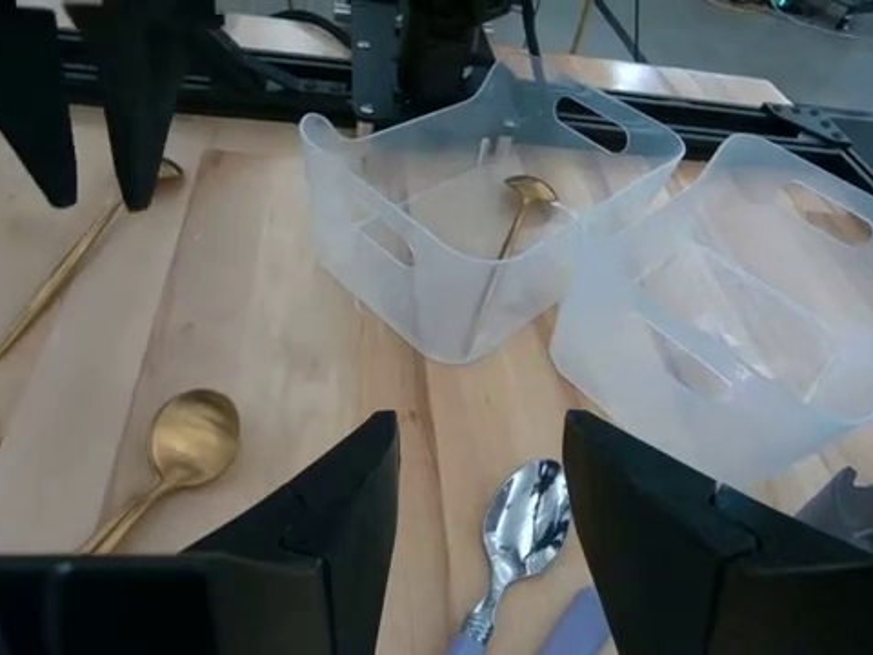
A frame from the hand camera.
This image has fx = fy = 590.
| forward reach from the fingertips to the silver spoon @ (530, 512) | 111 mm |
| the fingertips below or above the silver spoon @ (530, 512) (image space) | above |
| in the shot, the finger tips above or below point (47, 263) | below |
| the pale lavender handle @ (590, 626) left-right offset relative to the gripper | 50 mm right |
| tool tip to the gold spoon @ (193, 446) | 170 mm |
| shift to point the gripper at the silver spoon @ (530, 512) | 30 mm right, then 104 mm down |
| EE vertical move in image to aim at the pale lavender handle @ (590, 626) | down |
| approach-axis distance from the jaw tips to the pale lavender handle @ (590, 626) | 78 mm |
